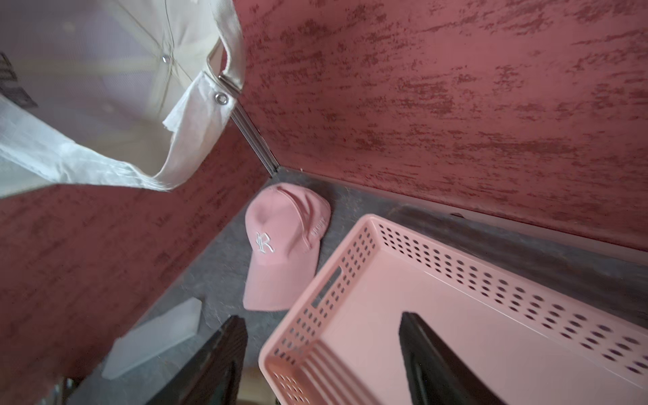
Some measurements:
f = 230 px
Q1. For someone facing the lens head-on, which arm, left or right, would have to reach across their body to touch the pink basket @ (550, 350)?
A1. right

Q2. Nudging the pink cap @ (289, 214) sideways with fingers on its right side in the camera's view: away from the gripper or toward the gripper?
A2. away from the gripper

